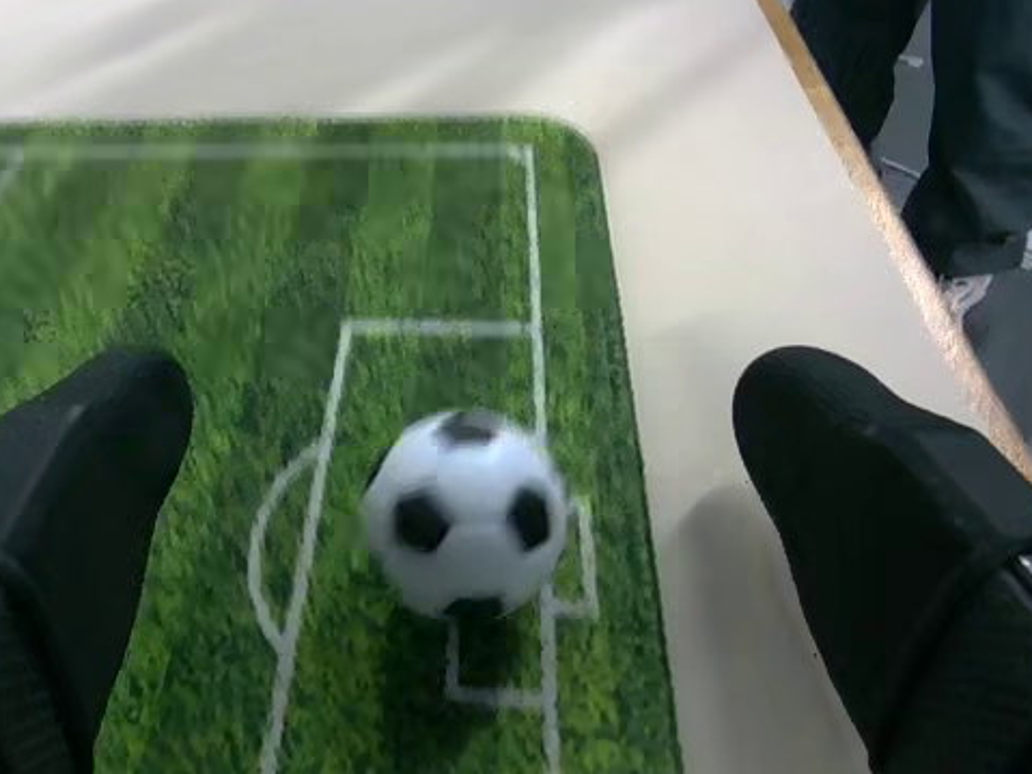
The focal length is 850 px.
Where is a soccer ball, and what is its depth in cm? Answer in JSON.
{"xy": [468, 514], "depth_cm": 8.5}
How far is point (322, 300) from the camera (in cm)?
13.7
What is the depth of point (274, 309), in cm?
13.7
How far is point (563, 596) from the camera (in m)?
0.098
